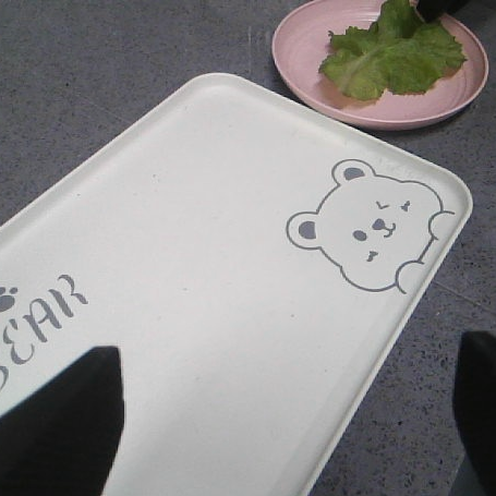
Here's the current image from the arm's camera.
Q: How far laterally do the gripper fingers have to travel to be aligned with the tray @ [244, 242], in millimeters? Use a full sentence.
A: The TCP must translate sideways to align with the tray @ [244, 242], by 26 millimeters left.
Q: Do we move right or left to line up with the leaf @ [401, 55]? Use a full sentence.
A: To center on the leaf @ [401, 55], the arm must translate right.
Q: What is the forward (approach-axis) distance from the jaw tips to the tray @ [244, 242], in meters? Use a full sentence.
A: The forward offset of the tray @ [244, 242] from the gripper's fingertips along the gripper's axis is 0.26 meters.
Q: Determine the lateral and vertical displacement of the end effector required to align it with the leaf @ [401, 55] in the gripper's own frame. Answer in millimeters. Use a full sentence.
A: The in-plane displacement from the gripper axis to the leaf @ [401, 55] amounts to 113 millimeters right and 46 millimeters up.
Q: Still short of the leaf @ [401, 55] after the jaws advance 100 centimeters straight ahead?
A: no
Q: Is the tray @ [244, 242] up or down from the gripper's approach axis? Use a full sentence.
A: In the gripper's frame, the vertical direction toward the tray @ [244, 242] is down.
